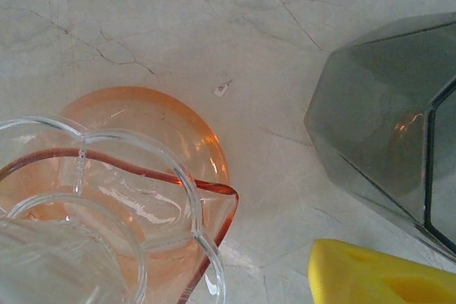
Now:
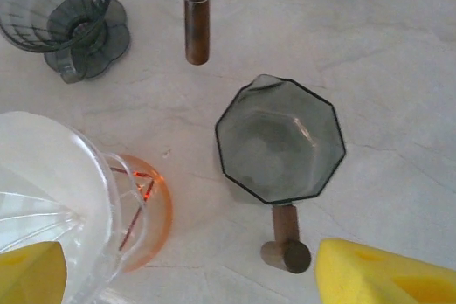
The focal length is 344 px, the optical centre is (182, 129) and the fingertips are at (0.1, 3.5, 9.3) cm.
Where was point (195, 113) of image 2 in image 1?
[283, 15]
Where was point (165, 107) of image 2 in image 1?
out of view
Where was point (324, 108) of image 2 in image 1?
out of view
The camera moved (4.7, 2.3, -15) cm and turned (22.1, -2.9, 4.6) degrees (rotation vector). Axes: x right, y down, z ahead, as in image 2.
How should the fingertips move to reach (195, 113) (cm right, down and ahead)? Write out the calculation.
In image 1: (283, 15)
Lens distortion: small
With the camera's turn undone = (283, 15) rotated by (-22.1, 2.9, -4.6) degrees = (292, 143)
Disparity in x = 292 - 195 = 97 px
Pixels from centre = 292 - 182 = 110 px
Depth = (focal length · move right - pixels from centre · move ahead) / disparity = (344 · 4.7 - 110 · (-15)) / 97 = (1616.8 - (-1650)) / 97 = 3266.8 / 97 = 33.7 cm
Right of the camera = (x - centre x) · depth / focal length = (195 - 182) · 33.7 / 344 = 1.3 cm
Down from the camera = (y - centre y) · depth / focal length = (113 - 129) · 33.7 / 344 = -1.6 cm
Offset = (right, down, depth) - fingertips = (1.3, -1.6, 33.7) - (0.1, 3.5, 9.3) = (1.2, -5.1, 24.4) cm
Between the fingers? no
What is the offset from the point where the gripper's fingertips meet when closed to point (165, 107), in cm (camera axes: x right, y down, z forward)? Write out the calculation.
In image 1: out of view, so can't triangulate
Estimated depth ≈ 33.7 cm
Right of the camera = (x - centre x) · depth / focal length = (165 - 182) · 33.7 / 344 = -1.7 cm
Down from the camera = (y - centre y) · depth / focal length = (107 - 129) · 33.7 / 344 = -2.2 cm
Offset = (right, down, depth) - fingertips = (-1.7, -2.2, 33.7) - (0.1, 3.5, 9.3) = (-1.8, -5.7, 24.4) cm
Between the fingers? no
